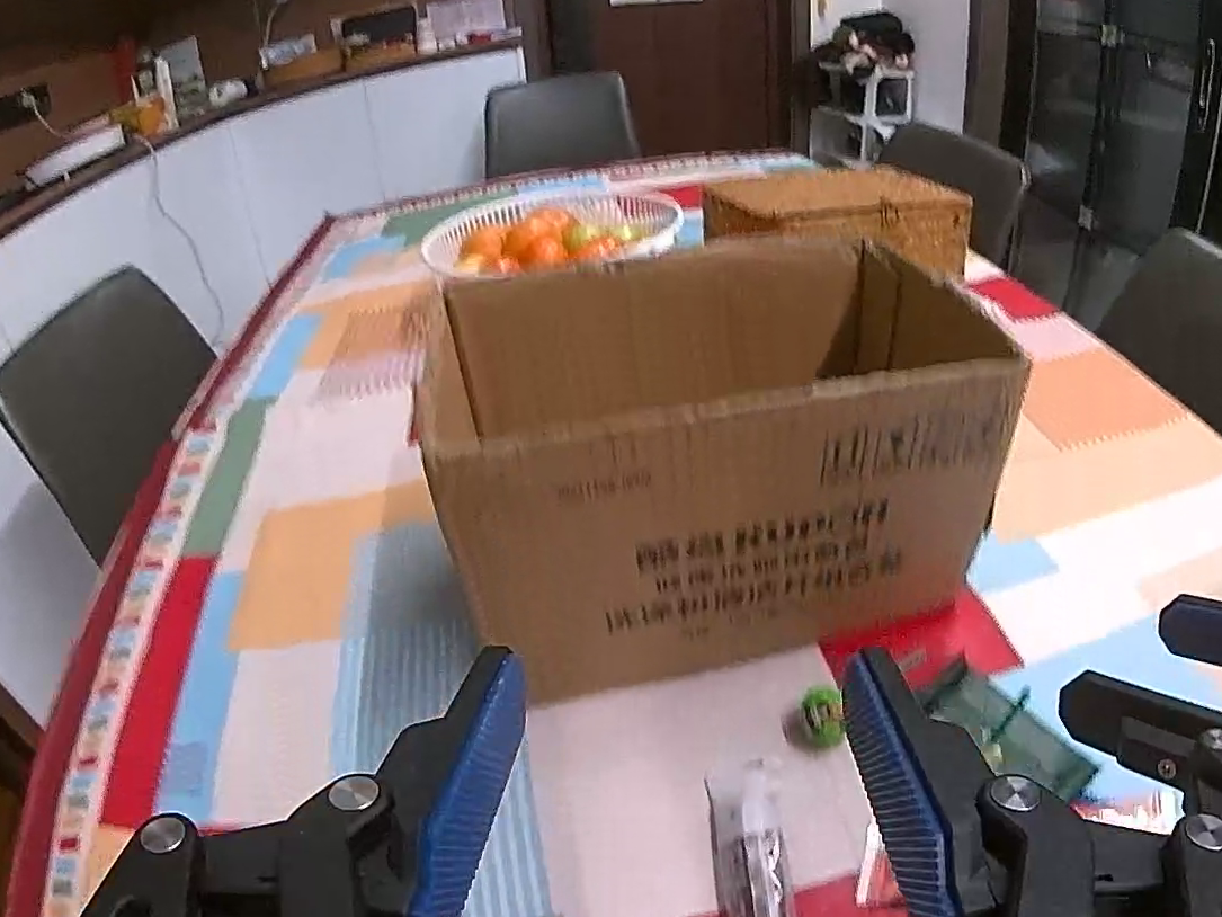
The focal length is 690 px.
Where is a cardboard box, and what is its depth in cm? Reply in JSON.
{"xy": [681, 463], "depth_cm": 23.2}
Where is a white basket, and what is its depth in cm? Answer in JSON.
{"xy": [650, 214], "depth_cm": 69.6}
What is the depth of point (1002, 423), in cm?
25.8
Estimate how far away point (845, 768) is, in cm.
27.6
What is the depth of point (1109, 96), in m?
1.271
